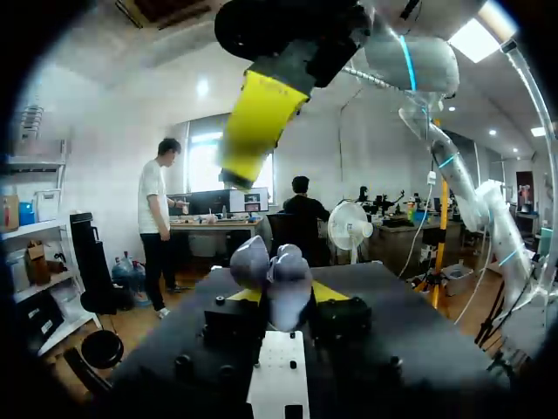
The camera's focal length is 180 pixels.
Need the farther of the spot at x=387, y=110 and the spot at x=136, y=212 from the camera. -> spot at x=387, y=110
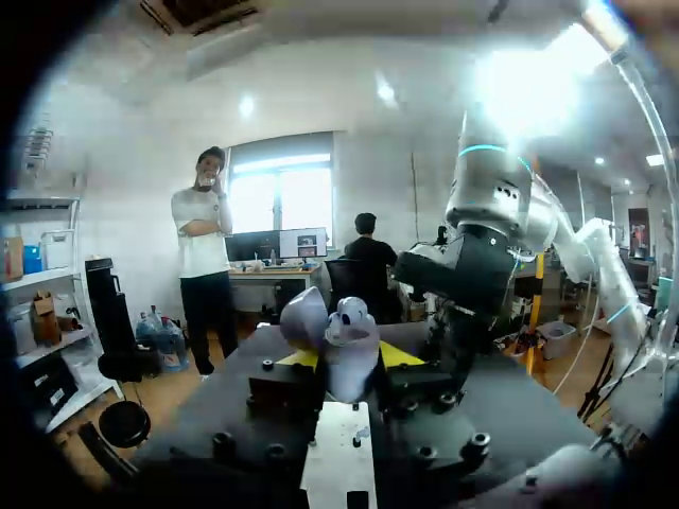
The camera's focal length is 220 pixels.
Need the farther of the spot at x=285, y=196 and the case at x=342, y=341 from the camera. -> spot at x=285, y=196
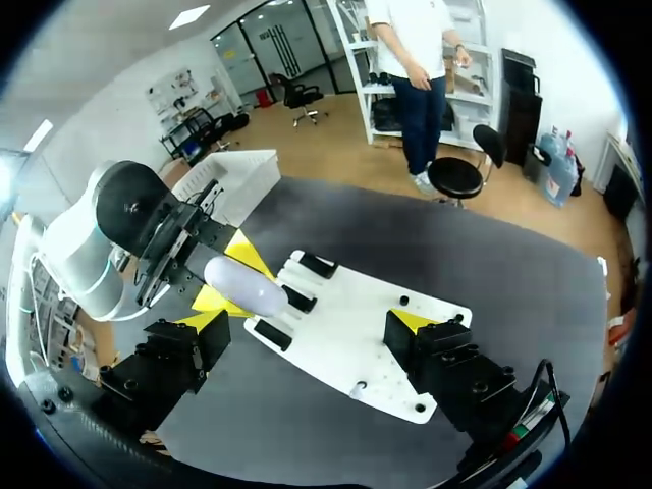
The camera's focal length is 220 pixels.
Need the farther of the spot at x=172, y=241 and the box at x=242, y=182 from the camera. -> box at x=242, y=182
